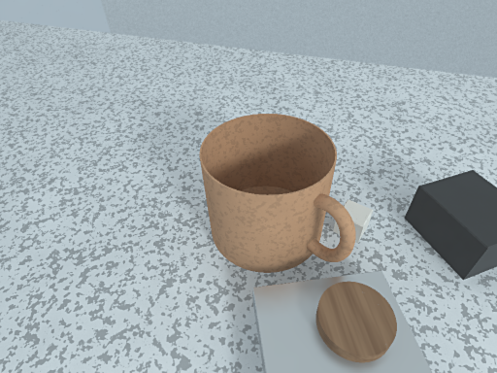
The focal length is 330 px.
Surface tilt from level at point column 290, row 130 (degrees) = 90°
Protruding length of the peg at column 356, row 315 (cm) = 1.0 centimeters
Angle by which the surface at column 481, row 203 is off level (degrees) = 0°
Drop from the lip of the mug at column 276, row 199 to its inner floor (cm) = 8.1 centimeters
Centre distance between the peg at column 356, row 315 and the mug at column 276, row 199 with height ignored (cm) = 11.1 centimeters
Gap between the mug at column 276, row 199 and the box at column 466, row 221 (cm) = 7.6 centimeters
